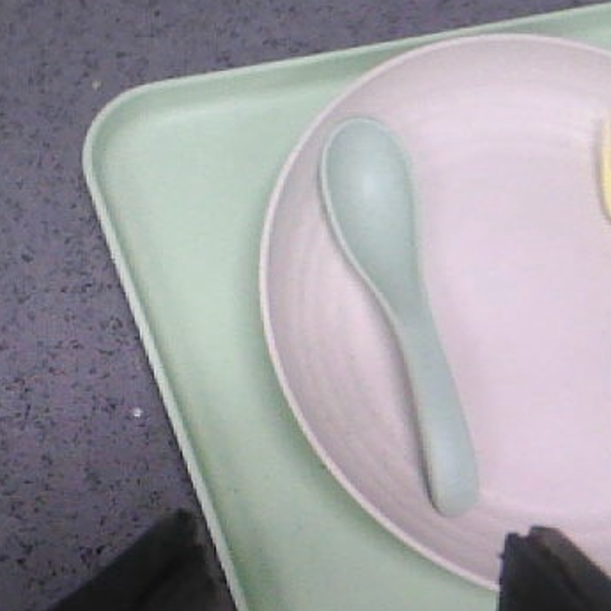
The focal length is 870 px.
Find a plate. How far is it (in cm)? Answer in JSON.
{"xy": [535, 282], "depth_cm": 34.4}
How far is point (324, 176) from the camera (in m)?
0.315
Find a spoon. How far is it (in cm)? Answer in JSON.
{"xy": [365, 170], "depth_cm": 32.4}
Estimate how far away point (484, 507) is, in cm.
30.0
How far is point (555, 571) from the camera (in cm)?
10.3
